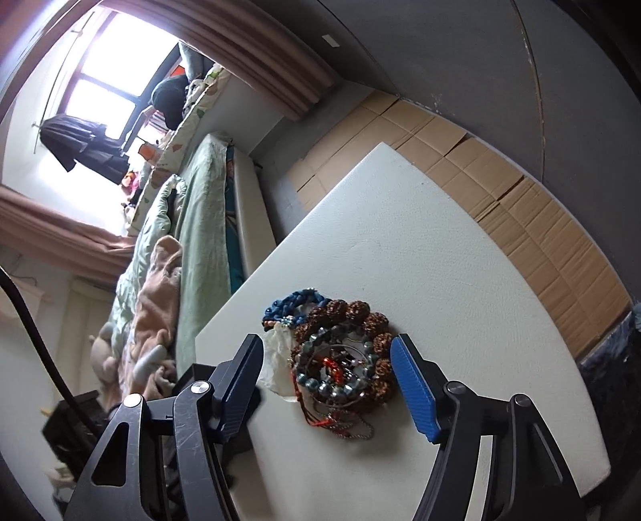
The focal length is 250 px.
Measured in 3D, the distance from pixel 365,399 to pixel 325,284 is 11.6 centimetres.
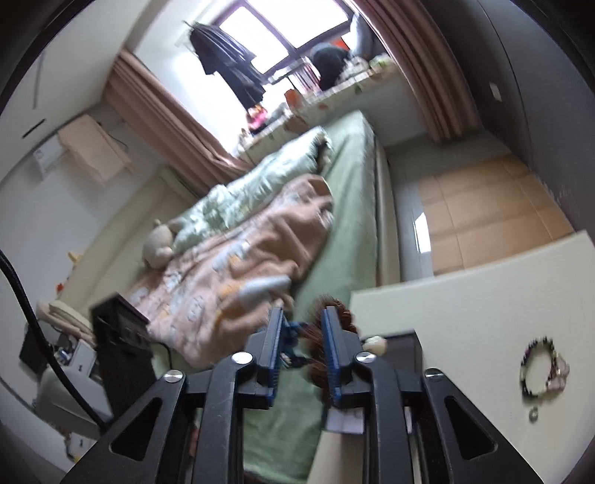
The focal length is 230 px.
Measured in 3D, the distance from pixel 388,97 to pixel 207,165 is 161.8 centimetres.
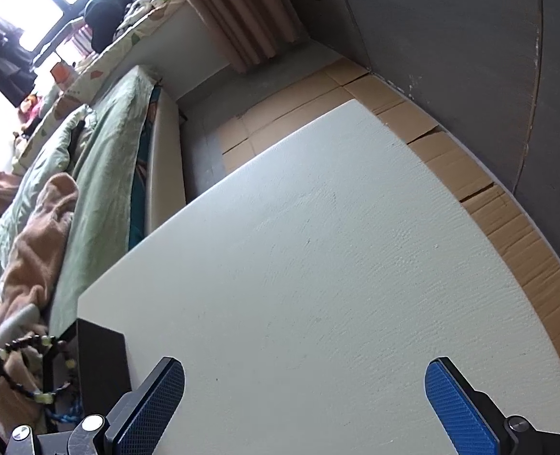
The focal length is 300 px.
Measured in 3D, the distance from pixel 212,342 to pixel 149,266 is 13.2 centimetres.
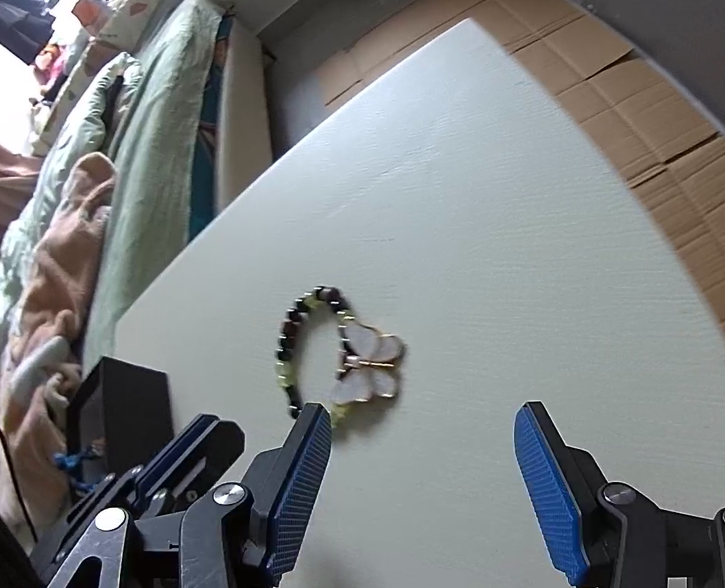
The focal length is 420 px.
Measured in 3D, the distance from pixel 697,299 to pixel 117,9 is 191.7 centimetres.
